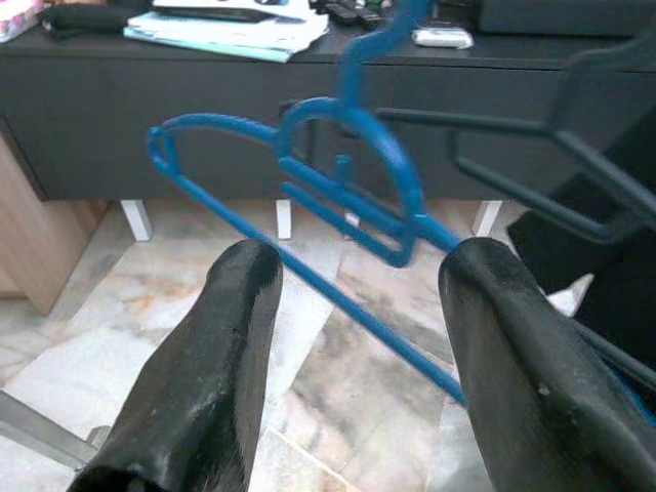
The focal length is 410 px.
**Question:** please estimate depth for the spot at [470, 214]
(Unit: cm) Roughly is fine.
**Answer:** I'd say 115 centimeters.

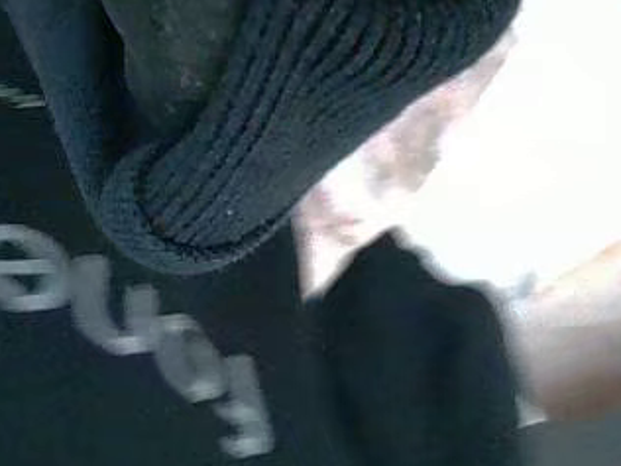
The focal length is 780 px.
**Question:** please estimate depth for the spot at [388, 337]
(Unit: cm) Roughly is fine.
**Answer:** I'd say 28 centimeters.

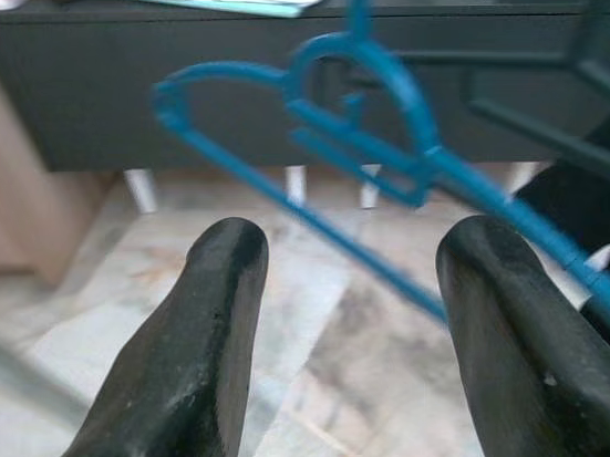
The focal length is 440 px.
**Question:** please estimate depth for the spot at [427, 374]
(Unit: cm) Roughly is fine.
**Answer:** I'd say 80 centimeters.

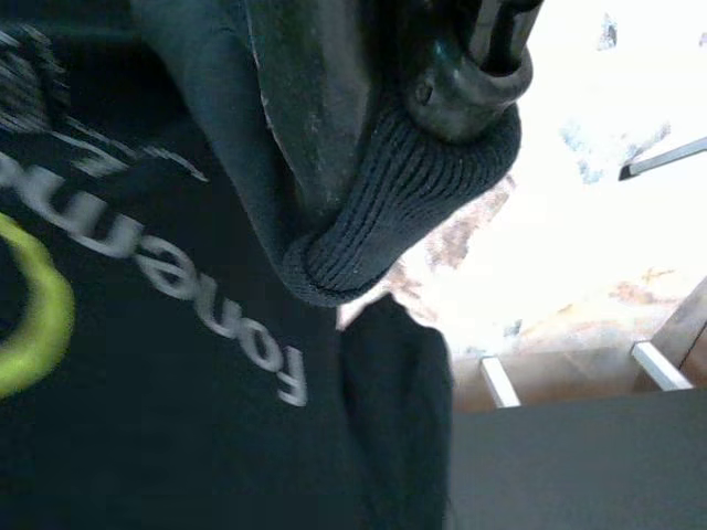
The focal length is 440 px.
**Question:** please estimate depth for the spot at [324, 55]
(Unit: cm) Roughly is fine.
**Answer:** I'd say 7 centimeters.

